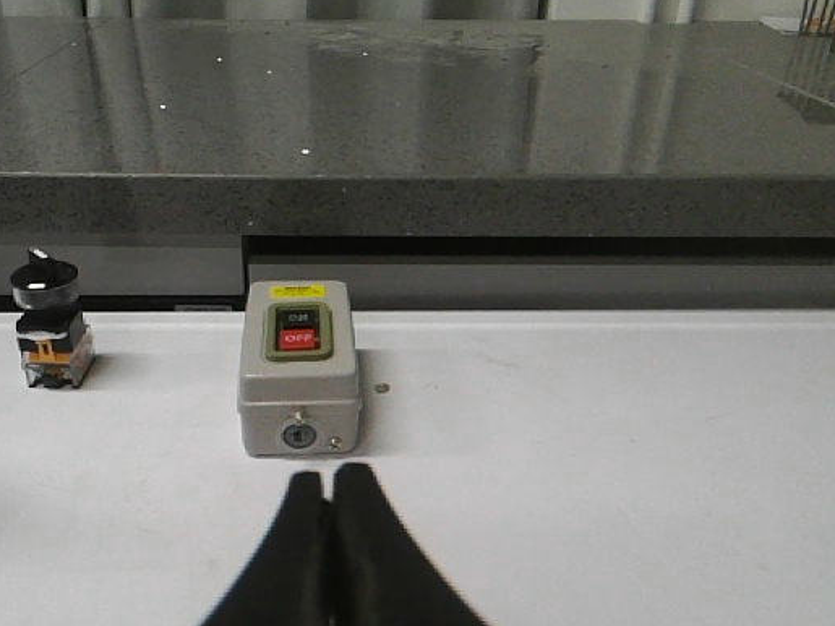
The small black-knobbed switch, length end to end?

Best guess, 7.8 cm.

Before the grasp: does the grey switch box fit within a 4.1 cm grip aperture? (Y/N)

N

What depth does the camera see the small black-knobbed switch at?

Roughly 42.7 cm.

Find the real distance, not the image one, between the small black-knobbed switch near x=47, y=328 and the grey switch box near x=300, y=365.

roughly 14.4 cm

What distance separates the grey switch box from the camera?

Looks like 38.2 cm.

